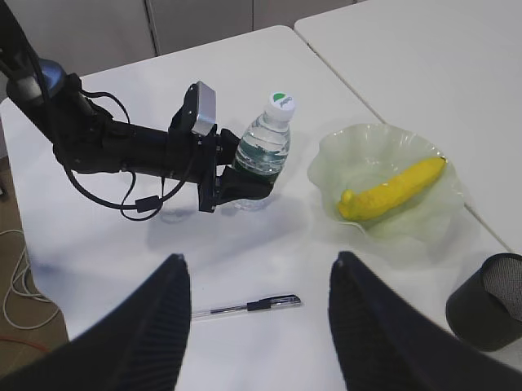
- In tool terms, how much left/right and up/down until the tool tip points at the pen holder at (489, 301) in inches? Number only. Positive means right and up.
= (+9.7, -8.6)
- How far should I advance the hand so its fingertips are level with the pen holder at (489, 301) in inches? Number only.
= 8.9
